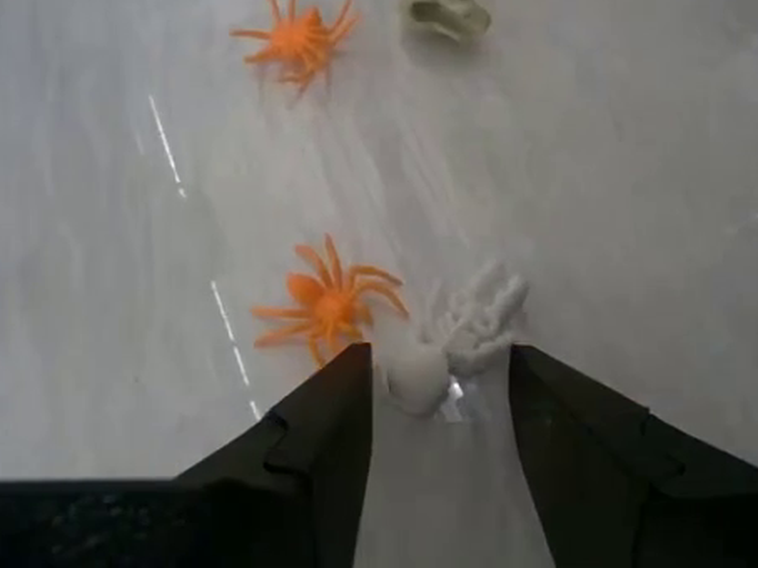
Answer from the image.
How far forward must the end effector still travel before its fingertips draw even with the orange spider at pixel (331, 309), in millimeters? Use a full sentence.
Along the tool axis, the orange spider at pixel (331, 309) sits beyond the tool tip by 10 millimeters.

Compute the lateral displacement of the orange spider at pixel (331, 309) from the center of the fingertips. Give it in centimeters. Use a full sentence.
The sideways correction needed to align the end effector with the orange spider at pixel (331, 309) is 2.3 centimeters to the left.

